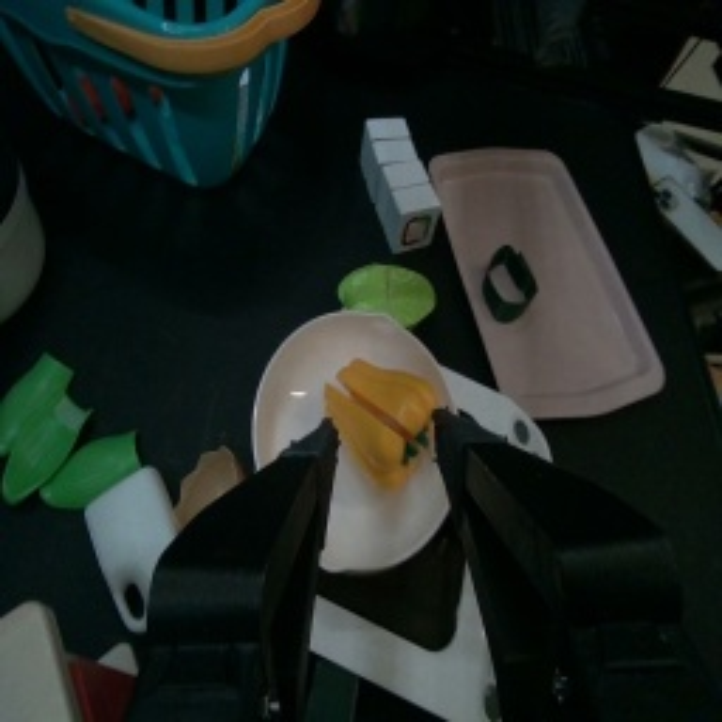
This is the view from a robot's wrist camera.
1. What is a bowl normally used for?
A bowl is normally used for holding or serving food.
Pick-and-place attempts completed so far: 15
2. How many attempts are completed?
So far, 15 pick-and-place attempts have been completed.
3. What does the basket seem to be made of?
The basket seems to be made of plastic.
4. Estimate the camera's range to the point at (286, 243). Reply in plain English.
Roughly 38 centimetres from the viewpoint.
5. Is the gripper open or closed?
It's open.
